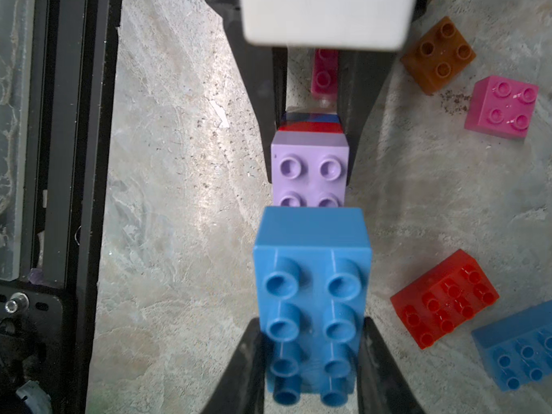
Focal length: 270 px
the light blue brick at x=311, y=247 length estimate (meters): 0.059
the light blue brick at x=311, y=247 width (real) (meters): 0.032
